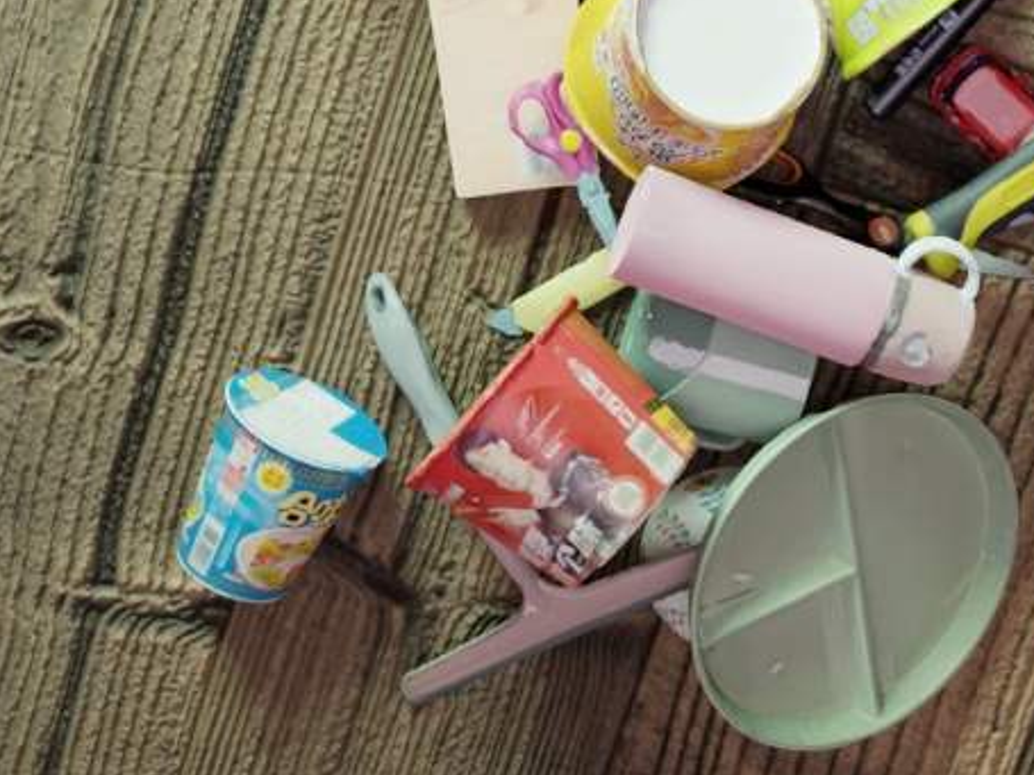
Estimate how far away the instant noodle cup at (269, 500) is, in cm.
120.7
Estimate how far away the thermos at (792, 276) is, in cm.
113.9
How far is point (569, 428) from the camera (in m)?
1.080
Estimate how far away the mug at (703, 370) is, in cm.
122.1
